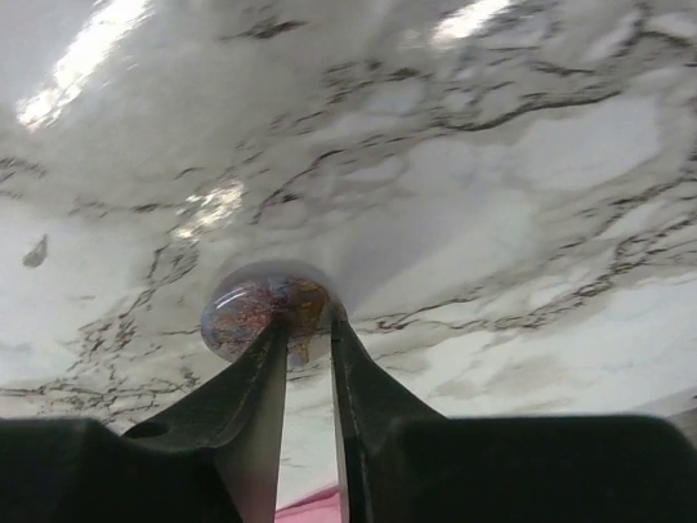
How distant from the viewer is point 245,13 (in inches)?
3.75

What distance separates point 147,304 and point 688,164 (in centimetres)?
14.8

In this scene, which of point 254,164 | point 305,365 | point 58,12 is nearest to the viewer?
point 58,12

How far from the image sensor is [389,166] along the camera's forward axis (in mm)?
120

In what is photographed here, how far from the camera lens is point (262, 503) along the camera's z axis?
87 mm

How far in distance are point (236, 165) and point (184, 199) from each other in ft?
0.056

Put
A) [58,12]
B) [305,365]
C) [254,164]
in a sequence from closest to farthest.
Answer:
[58,12], [254,164], [305,365]

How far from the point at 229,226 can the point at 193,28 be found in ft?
0.161

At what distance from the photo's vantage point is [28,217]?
0.413 ft

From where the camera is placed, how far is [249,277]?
0.142m

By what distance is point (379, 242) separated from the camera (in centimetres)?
13.6

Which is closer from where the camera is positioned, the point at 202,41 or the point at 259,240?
the point at 202,41

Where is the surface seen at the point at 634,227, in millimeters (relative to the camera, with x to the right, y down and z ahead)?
(75, -9, 135)

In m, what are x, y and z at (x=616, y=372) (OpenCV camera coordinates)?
(0.094, 0.039, 0.180)

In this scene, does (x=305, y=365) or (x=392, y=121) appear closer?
(x=392, y=121)

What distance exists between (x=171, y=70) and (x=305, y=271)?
6.3 centimetres

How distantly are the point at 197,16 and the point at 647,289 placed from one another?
0.140 meters

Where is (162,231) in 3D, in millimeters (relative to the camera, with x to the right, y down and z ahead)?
(-49, -8, 130)

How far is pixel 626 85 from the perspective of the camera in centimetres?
10.8

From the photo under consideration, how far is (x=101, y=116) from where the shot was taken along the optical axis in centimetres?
10.8

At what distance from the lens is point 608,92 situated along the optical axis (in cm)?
10.9

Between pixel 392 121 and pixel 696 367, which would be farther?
pixel 696 367
